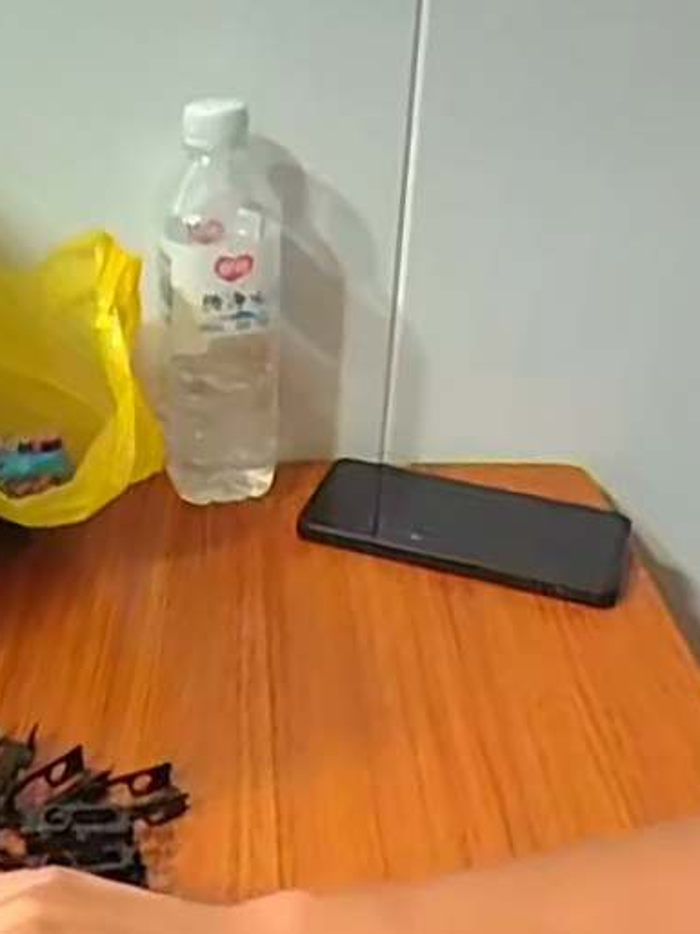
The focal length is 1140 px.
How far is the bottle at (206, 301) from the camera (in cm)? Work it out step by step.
Edge pixels: (217, 97), (209, 505)
True size ~ 22.1 cm
Apparent size = sqrt((217 - 209)**2 + (505 - 97)**2) = 408 px
Depth = focal length * true size / apparent size = 1140 * 22.1 / 408 = 61.8 cm
